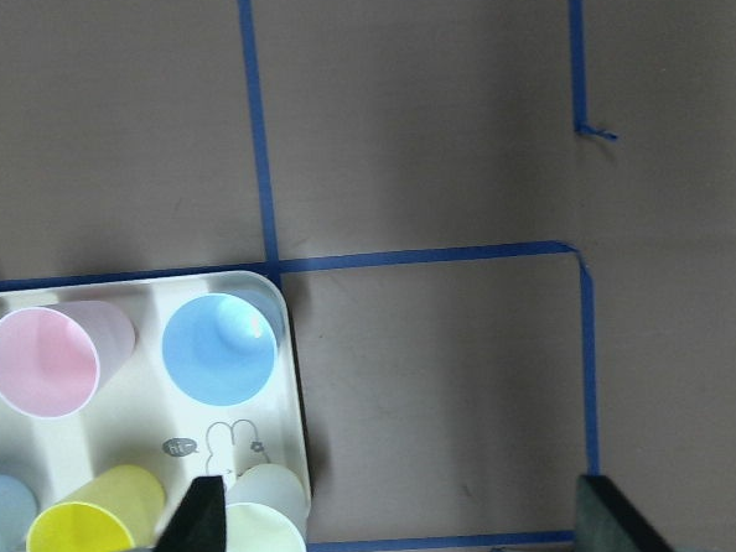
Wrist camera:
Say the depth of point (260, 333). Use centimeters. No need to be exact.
45 cm
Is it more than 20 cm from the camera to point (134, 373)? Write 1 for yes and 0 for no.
1
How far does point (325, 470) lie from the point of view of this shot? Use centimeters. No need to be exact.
47 cm
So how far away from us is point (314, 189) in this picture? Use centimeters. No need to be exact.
44 cm
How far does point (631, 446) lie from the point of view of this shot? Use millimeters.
460 mm
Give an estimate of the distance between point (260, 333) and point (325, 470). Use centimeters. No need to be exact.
13 cm
